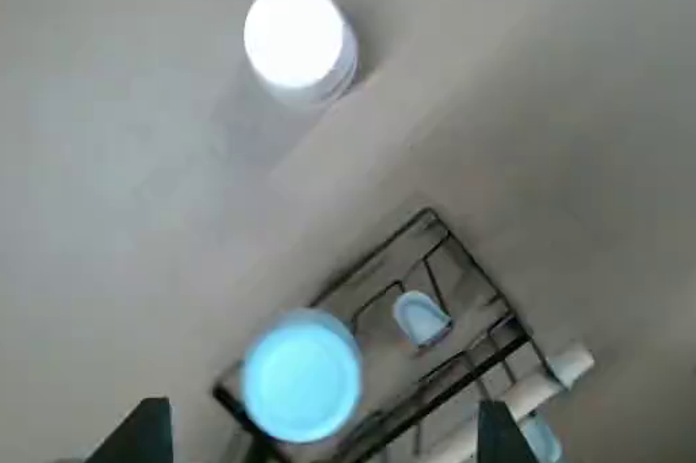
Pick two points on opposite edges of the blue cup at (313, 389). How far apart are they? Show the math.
Actual size ≈ 5.7 cm
Edges: (265, 333), (343, 425)
Size in pixels = sqrt((343 - 265)^2 + (425 - 333)^2) = 121 px
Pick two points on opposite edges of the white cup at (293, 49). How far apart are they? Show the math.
Actual size ≈ 6.1 cm
Edges: (256, 76), (343, 14)
Size in pixels = sqrt((343 - 256)^2 + (76 - 14)^2) = 107 px
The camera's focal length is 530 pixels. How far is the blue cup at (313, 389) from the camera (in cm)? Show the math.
Distance from the camera = focal length * actual size / size in pixels = 530 * 5.7 / 121 = 25.0 cm
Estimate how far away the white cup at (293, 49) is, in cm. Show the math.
Distance from the camera = focal length * actual size / size in pixels = 530 * 6.1 / 107 = 30.2 cm
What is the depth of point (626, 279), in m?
0.41
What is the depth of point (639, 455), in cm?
44.4
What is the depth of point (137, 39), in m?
0.37
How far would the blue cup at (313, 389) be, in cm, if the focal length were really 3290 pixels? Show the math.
Distance from the camera = focal length * actual size / size in pixels = 3290 * 5.7 / 121 = 155.0 cm
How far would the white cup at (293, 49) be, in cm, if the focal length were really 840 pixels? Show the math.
Distance from the camera = focal length * actual size / size in pixels = 840 * 6.1 / 107 = 47.9 cm
